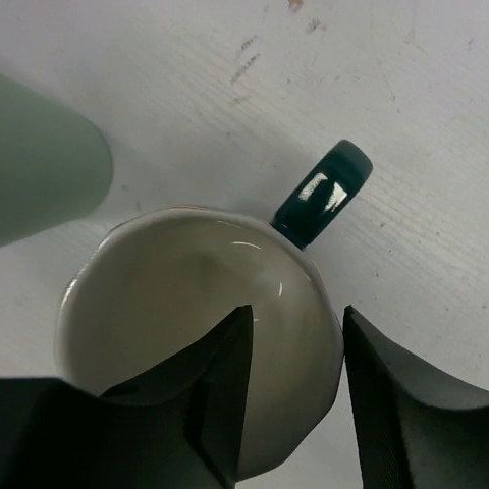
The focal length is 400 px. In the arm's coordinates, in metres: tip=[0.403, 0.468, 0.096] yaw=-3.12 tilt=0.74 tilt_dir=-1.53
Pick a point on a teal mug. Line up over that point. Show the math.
Teal mug: at (173, 269)
Where the gripper would land: (295, 288)
Error right in the picture: about -0.045 m
Error up in the picture: about 0.011 m
Picture right, in the arm's axes = (cos(yaw), sin(yaw)) = (cos(-3.12), sin(-3.12)) = (-1.000, -0.022)
Picture up, in the arm's axes = (-sin(yaw), cos(yaw)) = (0.022, -1.000)
Move = error right * picture right + error up * picture up = -0.045 * (-1.000, -0.022) + 0.011 * (0.022, -1.000) = (0.045, -0.010) m
Target = tip + move = (0.403, 0.468) + (0.045, -0.010) = (0.448, 0.458) m
Length of the move = sqrt(0.045^2 + (-0.010)^2) = 0.046 m
Already lined up (within 0.02 m)? 0.046 >= 0.02, so no
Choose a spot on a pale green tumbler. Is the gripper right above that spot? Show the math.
Pale green tumbler: at (38, 162)
Where the gripper would land: (295, 288)
Error right in the picture: about -0.093 m
Error up in the picture: about 0.050 m
Picture right, in the arm's axes = (cos(yaw), sin(yaw)) = (cos(-3.12), sin(-3.12)) = (-1.000, -0.022)
Picture up, in the arm's axes = (-sin(yaw), cos(yaw)) = (0.022, -1.000)
Move = error right * picture right + error up * picture up = -0.093 * (-1.000, -0.022) + 0.050 * (0.022, -1.000) = (0.094, -0.048) m
Target = tip + move = (0.403, 0.468) + (0.094, -0.048) = (0.497, 0.420) m
Length of the move = sqrt(0.094^2 + (-0.048)^2) = 0.106 m
Lined up (within 0.02 m)? 0.106 >= 0.02, so no
